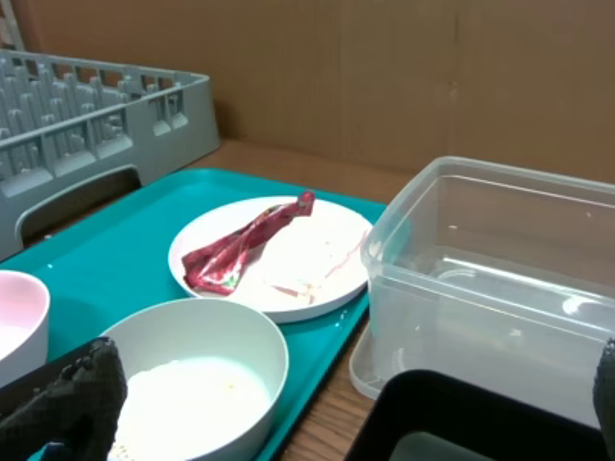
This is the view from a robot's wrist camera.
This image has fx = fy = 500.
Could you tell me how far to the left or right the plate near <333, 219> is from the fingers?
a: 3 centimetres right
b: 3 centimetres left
b: 3 centimetres left
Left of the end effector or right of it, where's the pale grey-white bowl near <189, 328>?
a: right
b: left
b: left
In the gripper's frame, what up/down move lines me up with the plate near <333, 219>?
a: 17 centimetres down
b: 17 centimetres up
a: 17 centimetres down
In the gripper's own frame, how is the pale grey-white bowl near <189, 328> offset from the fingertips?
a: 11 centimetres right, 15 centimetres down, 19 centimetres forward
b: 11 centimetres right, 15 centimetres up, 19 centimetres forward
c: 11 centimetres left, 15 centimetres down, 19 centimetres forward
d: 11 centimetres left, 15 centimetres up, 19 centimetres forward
c: 11 centimetres left, 15 centimetres down, 19 centimetres forward
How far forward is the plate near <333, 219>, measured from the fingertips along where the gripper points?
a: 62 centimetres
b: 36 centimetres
b: 36 centimetres
